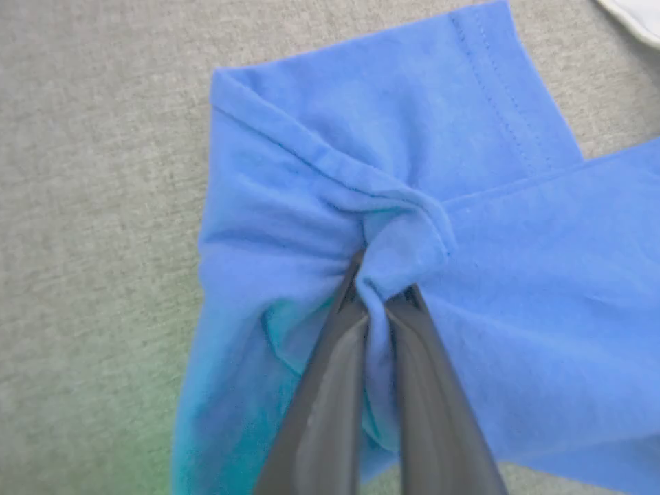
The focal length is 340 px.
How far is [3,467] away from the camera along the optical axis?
0.093 metres

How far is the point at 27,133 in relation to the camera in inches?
4.09

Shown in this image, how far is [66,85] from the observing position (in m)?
0.107

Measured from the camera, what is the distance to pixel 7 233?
9.9cm

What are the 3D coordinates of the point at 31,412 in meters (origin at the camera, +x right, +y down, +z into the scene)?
(-0.077, 0.043, 0.092)

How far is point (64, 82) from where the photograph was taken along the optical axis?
107 millimetres

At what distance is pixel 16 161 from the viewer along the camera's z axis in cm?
10.2

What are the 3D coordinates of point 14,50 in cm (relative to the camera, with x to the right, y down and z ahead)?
(-9.9, -6.2, 10.8)

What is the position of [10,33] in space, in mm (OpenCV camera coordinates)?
(-102, -68, 109)

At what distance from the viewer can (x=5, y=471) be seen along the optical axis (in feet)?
0.304

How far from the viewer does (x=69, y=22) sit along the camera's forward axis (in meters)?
0.110

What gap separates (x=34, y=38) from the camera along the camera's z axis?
10.9 centimetres
